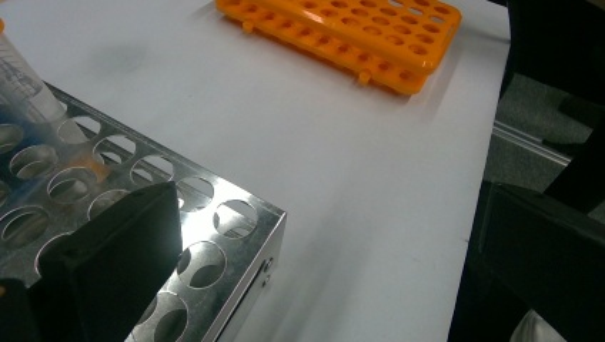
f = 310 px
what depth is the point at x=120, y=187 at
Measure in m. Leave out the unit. 0.138
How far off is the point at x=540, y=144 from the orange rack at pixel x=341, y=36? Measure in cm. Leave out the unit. 130.3
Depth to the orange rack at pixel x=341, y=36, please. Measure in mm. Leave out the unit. 282
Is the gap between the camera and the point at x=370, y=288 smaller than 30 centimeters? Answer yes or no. yes
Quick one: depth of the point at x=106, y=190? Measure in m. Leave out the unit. 0.136
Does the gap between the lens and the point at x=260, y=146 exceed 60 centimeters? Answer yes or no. no
